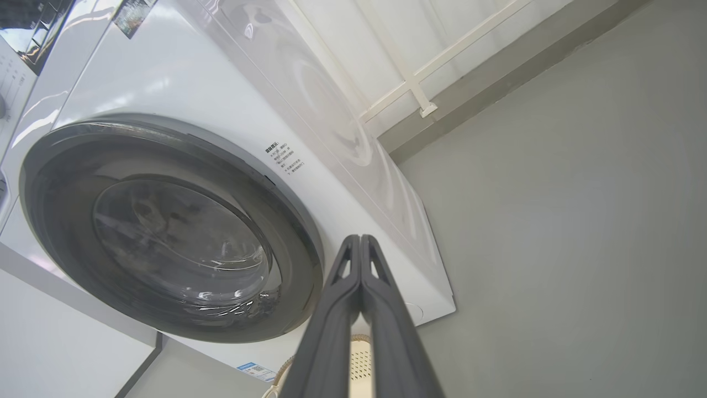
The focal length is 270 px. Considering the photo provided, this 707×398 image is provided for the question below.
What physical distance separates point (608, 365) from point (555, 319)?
96 mm

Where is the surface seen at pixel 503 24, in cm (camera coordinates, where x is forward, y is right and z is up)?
(105.5, 61.1, 80.6)

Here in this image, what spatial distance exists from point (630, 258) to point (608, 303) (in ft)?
0.30

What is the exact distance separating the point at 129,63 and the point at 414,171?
951 millimetres

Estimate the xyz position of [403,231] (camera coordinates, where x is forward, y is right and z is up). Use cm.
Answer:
(50.5, 9.4, -1.7)

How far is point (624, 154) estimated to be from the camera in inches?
22.17

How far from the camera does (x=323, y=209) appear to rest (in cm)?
40.5

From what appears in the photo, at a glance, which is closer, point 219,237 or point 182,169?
point 182,169

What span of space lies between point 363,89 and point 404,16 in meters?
0.31

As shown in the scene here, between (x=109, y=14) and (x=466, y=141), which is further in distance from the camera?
(x=466, y=141)

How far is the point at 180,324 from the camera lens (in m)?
0.55

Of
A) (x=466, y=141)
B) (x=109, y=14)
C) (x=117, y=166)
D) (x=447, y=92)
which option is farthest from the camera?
(x=447, y=92)

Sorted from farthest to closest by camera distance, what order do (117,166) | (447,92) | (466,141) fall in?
(447,92) > (466,141) > (117,166)

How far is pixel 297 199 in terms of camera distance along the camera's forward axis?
0.39m

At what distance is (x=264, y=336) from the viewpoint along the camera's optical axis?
55.7 cm

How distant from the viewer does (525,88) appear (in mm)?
969

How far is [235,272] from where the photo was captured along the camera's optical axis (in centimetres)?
53.1

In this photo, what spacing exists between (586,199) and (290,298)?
0.64 m

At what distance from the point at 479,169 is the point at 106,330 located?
78.23 inches

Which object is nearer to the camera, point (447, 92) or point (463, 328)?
point (463, 328)

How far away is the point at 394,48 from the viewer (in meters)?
1.06

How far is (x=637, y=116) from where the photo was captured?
0.59 metres

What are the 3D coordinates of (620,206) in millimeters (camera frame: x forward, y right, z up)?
(502, 520, 33)
